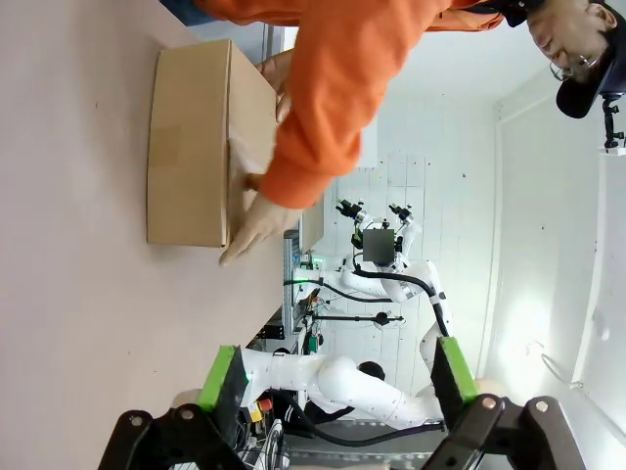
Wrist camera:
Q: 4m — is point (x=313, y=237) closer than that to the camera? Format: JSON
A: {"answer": true}
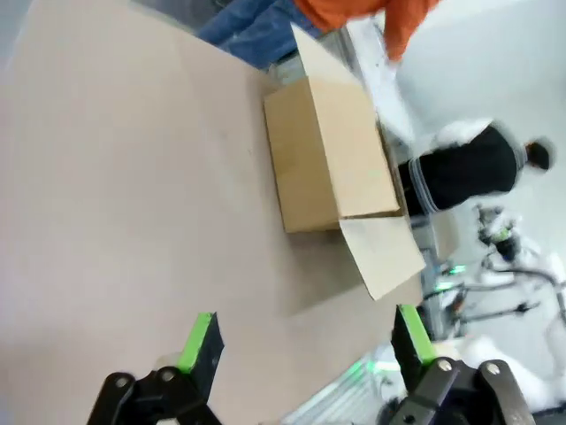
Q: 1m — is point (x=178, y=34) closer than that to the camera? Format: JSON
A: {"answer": true}
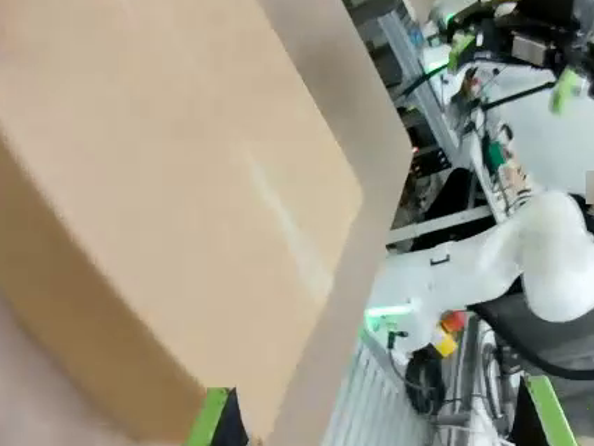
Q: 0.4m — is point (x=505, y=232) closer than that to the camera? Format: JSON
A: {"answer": false}
